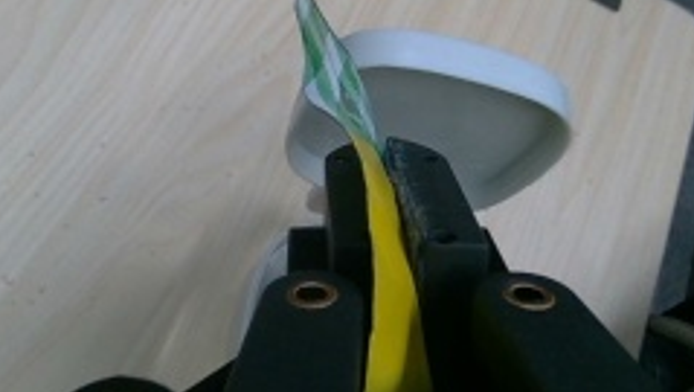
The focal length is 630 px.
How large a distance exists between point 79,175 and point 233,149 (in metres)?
0.075

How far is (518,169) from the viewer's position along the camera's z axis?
0.195 m

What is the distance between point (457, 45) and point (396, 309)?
8.9 centimetres

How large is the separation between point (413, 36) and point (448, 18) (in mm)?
249

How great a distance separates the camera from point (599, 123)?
39.1cm

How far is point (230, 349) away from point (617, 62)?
303 mm

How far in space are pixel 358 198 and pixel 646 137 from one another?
354 mm

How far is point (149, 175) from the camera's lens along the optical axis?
0.304 metres

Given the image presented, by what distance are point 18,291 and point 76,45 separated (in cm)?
12.7

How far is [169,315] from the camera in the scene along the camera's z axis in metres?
0.286

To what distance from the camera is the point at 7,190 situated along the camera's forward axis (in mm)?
284

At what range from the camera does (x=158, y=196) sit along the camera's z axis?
302mm

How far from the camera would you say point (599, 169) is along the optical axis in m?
0.378

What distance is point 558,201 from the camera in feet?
1.191

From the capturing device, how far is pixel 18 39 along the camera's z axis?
1.010 ft

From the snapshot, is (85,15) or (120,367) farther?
(85,15)

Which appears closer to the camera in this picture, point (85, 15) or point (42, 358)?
point (42, 358)

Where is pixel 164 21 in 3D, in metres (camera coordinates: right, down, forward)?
(-0.099, -0.095, 0.333)

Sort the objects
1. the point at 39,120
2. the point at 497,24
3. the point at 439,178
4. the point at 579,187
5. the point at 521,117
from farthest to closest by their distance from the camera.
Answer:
the point at 497,24 → the point at 579,187 → the point at 39,120 → the point at 521,117 → the point at 439,178

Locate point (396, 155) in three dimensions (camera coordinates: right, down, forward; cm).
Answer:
(0.9, -0.8, 11.9)

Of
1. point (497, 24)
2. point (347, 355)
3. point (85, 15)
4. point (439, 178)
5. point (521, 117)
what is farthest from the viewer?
point (497, 24)

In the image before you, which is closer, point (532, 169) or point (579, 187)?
point (532, 169)

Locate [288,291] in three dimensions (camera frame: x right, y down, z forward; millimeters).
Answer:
(-7, 11, 74)
